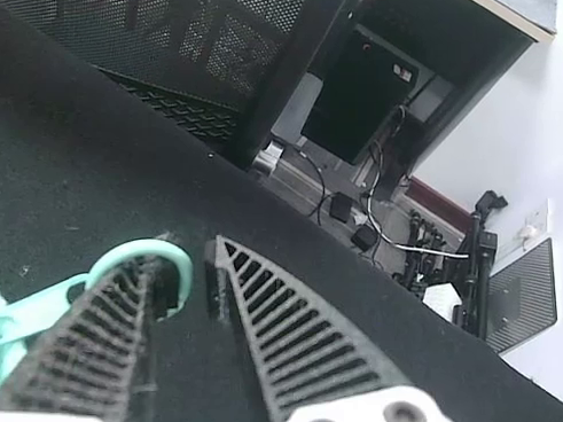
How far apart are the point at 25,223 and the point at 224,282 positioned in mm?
257

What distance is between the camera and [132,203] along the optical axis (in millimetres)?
376

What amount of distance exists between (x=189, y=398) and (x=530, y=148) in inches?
61.65

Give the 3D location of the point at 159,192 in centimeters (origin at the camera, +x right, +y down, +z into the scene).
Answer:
(-9.3, -1.4, 39.2)

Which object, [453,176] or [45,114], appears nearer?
[45,114]

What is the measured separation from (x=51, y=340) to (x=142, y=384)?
1.8 cm

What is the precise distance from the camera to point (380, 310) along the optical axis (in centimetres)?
41.1

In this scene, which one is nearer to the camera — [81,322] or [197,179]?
[81,322]

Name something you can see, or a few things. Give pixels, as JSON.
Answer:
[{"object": "mesh chair", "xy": [173, 7]}]

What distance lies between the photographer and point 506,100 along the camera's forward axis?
1.57 m

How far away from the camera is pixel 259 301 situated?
11.0 centimetres

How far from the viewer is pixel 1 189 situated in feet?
1.11

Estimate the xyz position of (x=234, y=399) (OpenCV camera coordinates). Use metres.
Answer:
(-0.028, 0.112, 0.317)

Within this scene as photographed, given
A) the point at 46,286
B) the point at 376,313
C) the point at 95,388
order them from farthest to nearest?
the point at 376,313, the point at 46,286, the point at 95,388

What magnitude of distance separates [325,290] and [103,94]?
24.7 cm

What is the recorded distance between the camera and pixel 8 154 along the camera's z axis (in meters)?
0.36

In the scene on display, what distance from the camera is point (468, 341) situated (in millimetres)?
428

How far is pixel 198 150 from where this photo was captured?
43.8 centimetres
